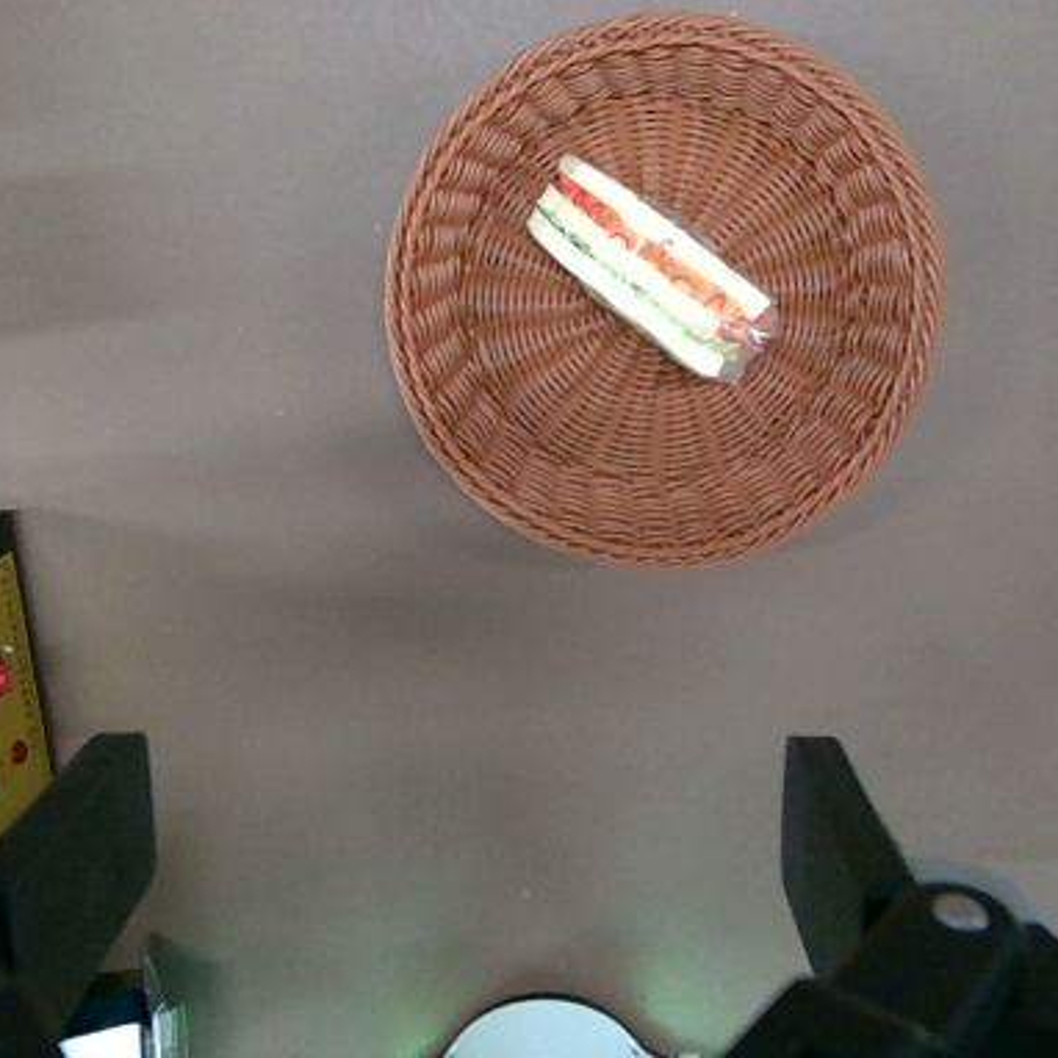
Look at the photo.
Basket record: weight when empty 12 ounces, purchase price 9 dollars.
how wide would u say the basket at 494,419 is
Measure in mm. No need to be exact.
292

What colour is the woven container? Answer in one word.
Brown

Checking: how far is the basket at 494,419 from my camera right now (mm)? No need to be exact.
613

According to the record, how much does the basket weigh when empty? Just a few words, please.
12 ounces

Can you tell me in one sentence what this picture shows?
A wrapped sandwich lies in a round woven basket on a greyish-brown surface, with dark gripper fingers at the bottom corners.

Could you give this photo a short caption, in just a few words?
Wrapped sandwich in a wicker basket

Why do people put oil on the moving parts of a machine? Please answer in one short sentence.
Oil reduces friction and wear between the moving parts.

